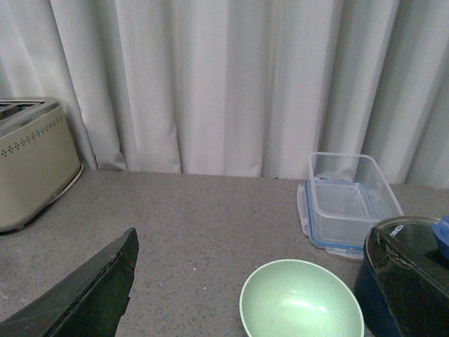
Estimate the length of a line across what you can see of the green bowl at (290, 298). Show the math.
True span ≈ 13.0 cm
Edge pixels: (240, 298), (355, 298)
Apparent span = 355 - 240 = 115 px
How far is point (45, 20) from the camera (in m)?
0.505
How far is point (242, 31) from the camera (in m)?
0.485
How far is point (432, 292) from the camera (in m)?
0.073
